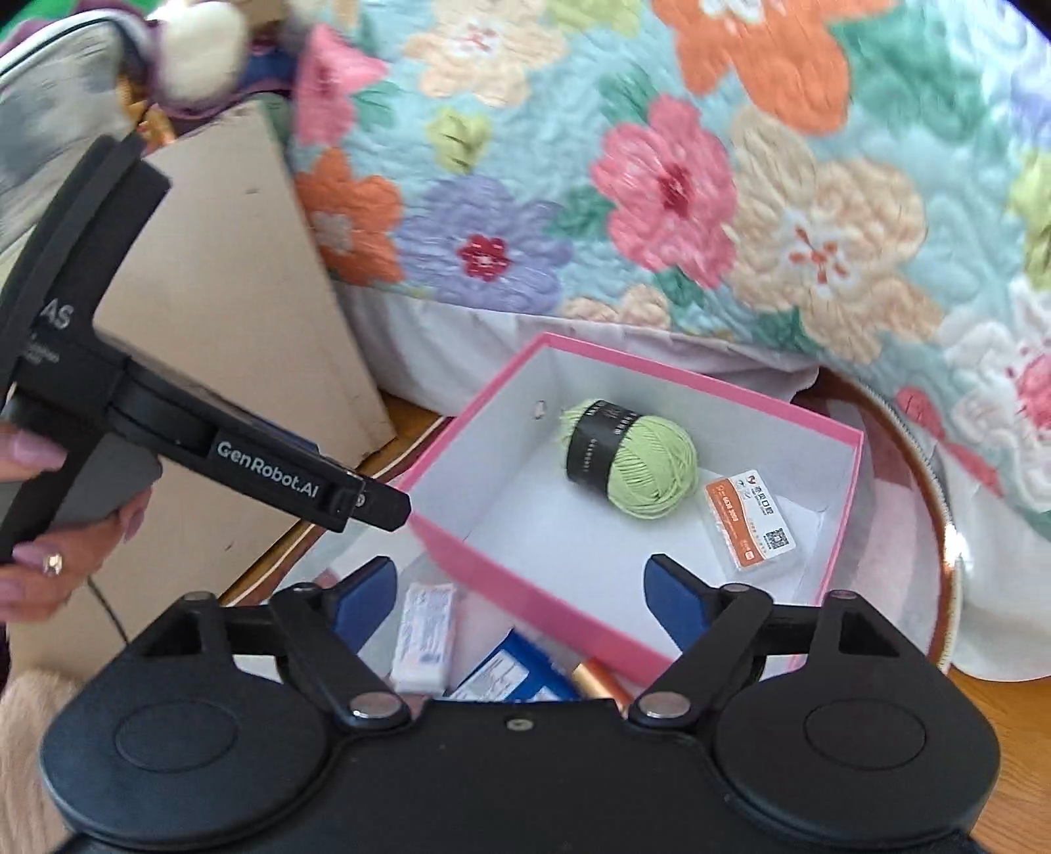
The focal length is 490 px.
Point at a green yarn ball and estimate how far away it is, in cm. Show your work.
Location: (631, 460)
Opposite edges: (563, 442), (697, 482)
Span in pixels = √((697 - 563)² + (482 - 442)²) = 140 px
Physical span ≈ 11.6 cm
Depth = focal length · physical span / span in pixels = 490 · 11.6 / 140 = 40.6 cm
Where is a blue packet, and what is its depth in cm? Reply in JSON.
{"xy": [513, 677], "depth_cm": 32.7}
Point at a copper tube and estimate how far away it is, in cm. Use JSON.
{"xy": [595, 677], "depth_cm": 30.7}
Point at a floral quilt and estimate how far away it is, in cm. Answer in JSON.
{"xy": [657, 198], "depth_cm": 34.5}
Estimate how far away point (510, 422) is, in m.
0.44
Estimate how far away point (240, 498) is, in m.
0.42
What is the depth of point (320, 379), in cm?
44.9
